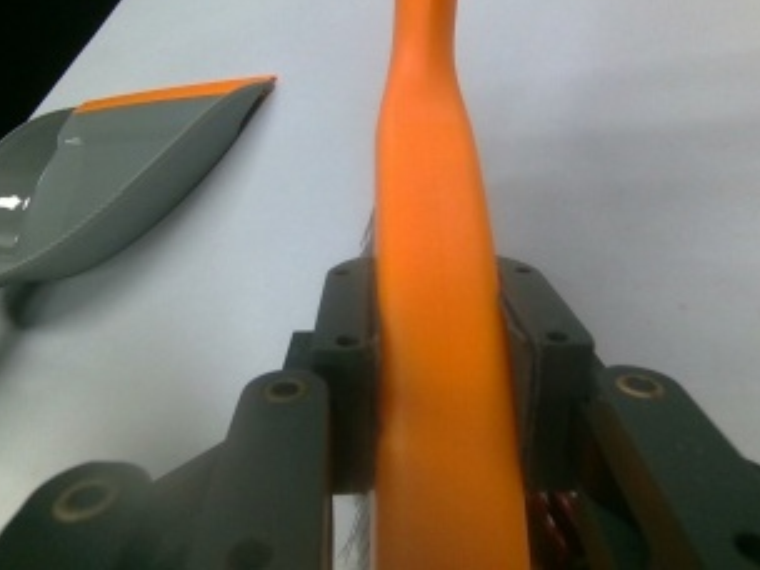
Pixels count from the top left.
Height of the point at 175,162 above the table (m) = 0.017
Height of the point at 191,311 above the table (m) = 0.000
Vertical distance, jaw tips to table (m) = 0.043
